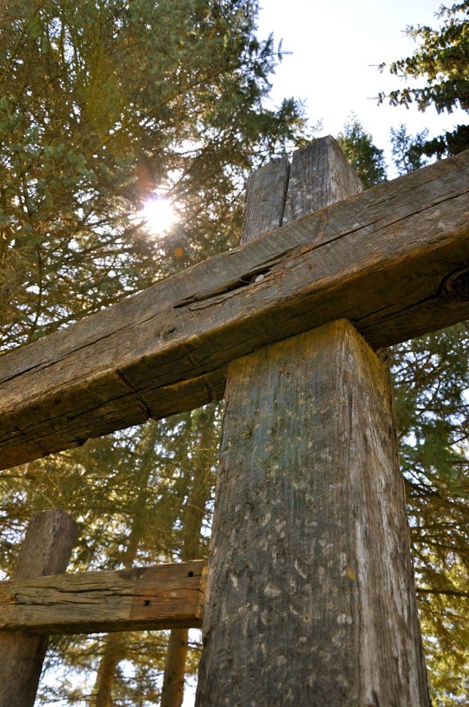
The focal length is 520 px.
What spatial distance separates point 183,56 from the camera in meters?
5.54

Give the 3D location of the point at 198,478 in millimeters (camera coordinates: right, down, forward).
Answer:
(-444, 1555, 6523)

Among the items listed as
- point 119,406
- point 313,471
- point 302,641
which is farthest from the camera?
point 119,406

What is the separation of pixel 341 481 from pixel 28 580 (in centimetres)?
265

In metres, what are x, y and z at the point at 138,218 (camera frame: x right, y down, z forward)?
(-1.10, -1.55, 5.99)

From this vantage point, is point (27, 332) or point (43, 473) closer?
point (27, 332)

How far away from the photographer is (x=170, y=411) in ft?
5.17

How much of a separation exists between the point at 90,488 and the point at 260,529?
555 cm

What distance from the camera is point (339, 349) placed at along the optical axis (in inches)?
47.3

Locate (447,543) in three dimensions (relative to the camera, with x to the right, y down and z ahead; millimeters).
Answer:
(2259, 2003, 5527)

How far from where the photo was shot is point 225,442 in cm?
124

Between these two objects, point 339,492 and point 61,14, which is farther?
point 61,14

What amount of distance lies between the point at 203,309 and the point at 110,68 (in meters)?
4.31

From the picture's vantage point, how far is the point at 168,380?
146 cm

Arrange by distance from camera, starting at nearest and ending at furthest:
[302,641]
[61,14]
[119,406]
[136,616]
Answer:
[302,641] < [119,406] < [136,616] < [61,14]

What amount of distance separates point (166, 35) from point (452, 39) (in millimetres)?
2669

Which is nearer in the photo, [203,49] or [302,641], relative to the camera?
[302,641]

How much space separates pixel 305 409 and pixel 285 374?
12cm

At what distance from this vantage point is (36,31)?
12.7 ft

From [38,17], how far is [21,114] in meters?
0.72

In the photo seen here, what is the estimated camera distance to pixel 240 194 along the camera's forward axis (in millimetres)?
6637

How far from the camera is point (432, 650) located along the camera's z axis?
21.2 ft

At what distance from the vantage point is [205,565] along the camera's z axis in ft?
8.05
